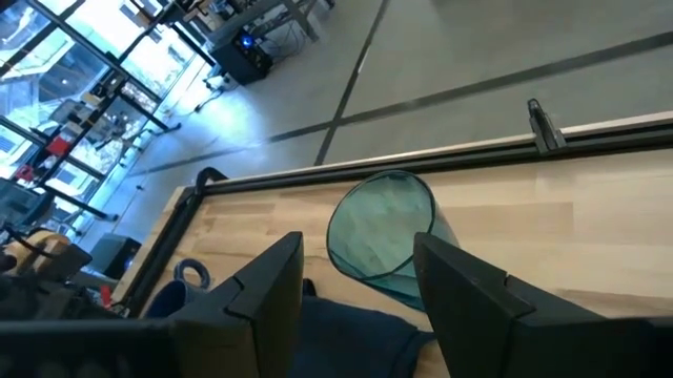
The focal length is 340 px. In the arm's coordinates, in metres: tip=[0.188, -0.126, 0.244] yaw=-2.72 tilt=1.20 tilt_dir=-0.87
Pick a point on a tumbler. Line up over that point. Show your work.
Tumbler: pixel (384, 236)
Spot straight below the gripper: below the image
Gap right in the image ≈ -0.064 m
Gap up in the image ≈ 0.110 m
Image right, in the arm's axes = (cos(yaw), sin(yaw)) = (cos(-2.72), sin(-2.72)) = (-0.912, -0.409)
Image up, in the arm's axes = (-sin(yaw), cos(yaw)) = (0.409, -0.912)
Move = gap right · image right + gap up · image up = -0.064 · (-0.912, -0.409) + 0.110 · (0.409, -0.912) = (0.103, -0.074) m
Target = tip + move = (0.188, -0.126) + (0.103, -0.074) = (0.291, -0.200) m
Distance to move = √(0.103² + (-0.074)²) = 0.127 m
Lined up before moving (within 0.02 m)? 0.127 ≥ 0.02, so no
